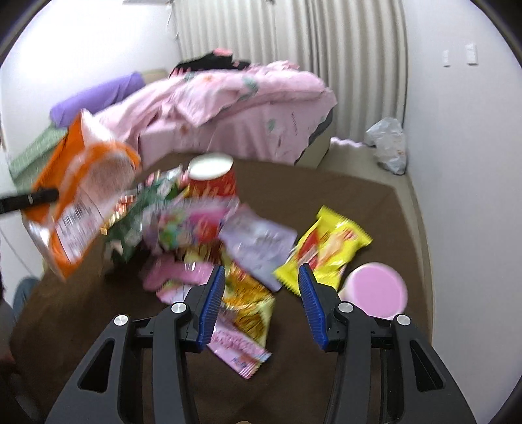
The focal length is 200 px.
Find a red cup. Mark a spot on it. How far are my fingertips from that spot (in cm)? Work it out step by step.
Where the fingertips would meet: at (263, 274), depth ≈ 12.9 cm
Red cup: at (211, 174), depth ≈ 20.2 cm
Ahead = object depth − fingertip depth = 20.2 − 12.9 = 7.3 cm
Right of the fingertips ≈ -5.3 cm
Down from the fingertips ≈ -8.3 cm
Distance = √(ahead² + right² + down²) = √(7.3² + (-5.3)² + (-8.3)²) = 12.3 cm
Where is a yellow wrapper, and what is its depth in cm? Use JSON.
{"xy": [332, 242], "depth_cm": 22.9}
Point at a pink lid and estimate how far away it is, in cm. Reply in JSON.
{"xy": [374, 287], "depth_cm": 12.2}
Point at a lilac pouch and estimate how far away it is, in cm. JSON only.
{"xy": [260, 245], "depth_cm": 22.5}
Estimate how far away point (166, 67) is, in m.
1.916
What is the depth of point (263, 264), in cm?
20.9
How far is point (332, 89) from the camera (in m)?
1.622
